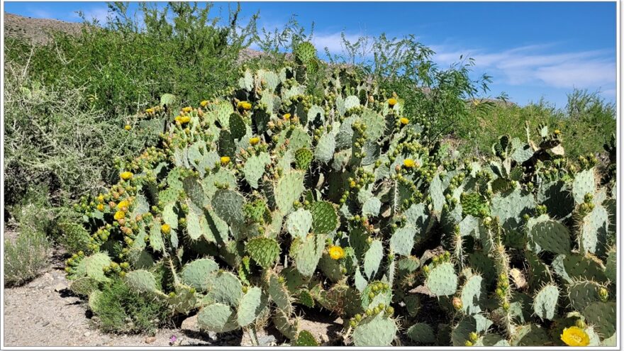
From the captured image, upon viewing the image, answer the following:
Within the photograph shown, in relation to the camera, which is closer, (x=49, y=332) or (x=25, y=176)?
(x=49, y=332)

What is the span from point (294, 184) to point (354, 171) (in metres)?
0.78

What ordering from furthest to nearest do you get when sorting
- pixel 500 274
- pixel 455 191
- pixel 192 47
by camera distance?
pixel 192 47
pixel 455 191
pixel 500 274

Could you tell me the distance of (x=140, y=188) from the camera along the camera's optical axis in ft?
11.7

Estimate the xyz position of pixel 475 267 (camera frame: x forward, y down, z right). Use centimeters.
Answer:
(273, 50, 89)

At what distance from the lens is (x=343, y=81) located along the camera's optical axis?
5840 millimetres

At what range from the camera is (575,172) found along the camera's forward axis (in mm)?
3307

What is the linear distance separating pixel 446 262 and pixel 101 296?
199 centimetres

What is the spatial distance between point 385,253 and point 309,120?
1769 mm

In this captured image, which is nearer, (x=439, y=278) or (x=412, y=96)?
(x=439, y=278)

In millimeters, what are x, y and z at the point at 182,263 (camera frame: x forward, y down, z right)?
(3191, 561, -826)

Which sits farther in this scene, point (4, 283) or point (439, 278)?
point (4, 283)

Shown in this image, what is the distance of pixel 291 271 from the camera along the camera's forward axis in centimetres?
289

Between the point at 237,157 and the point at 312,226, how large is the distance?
158 centimetres

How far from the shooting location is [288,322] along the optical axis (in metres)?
2.67

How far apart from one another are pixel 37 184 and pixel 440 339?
374 cm

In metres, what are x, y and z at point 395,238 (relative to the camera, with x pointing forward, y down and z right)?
(2.96, 0.37, 0.49)

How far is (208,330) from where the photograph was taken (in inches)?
110

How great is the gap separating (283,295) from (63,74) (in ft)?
13.6

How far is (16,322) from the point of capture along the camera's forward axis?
3.00 meters

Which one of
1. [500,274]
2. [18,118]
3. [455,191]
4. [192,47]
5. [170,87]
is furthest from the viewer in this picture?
[192,47]

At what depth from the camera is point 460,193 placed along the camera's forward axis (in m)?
3.15

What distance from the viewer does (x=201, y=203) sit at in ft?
10.3
